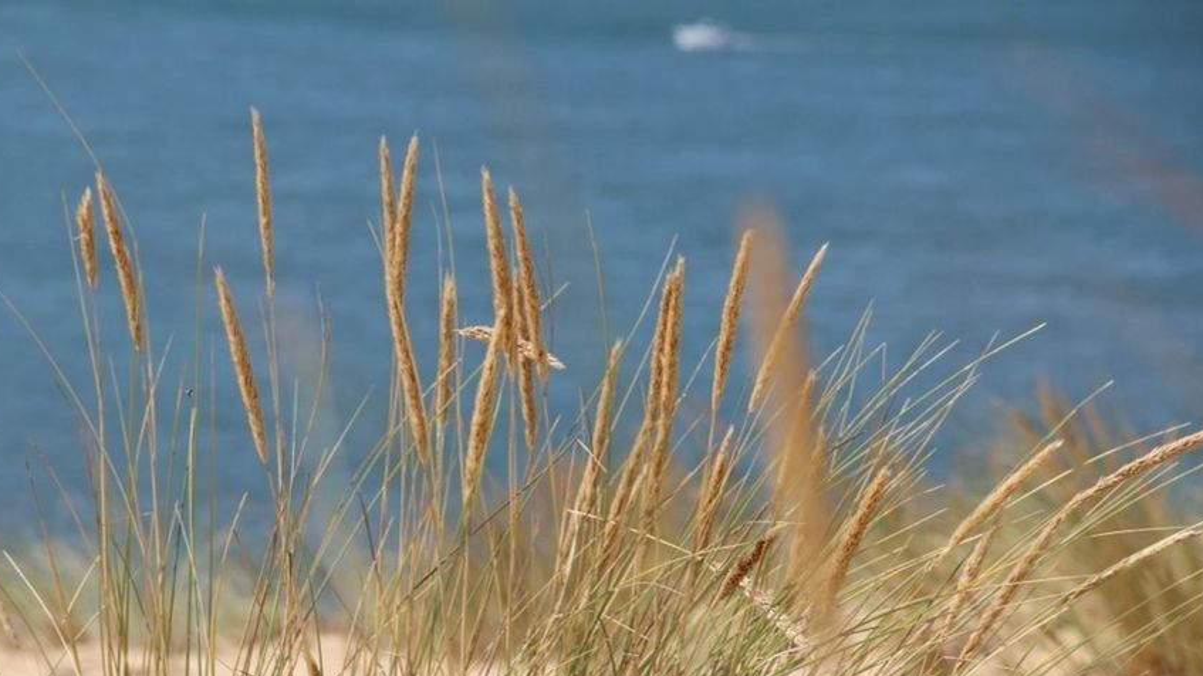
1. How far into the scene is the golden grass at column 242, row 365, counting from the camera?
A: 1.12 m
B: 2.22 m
B
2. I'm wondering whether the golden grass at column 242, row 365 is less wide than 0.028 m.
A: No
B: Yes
B
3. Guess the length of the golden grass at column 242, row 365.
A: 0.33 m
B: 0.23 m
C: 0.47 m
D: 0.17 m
D
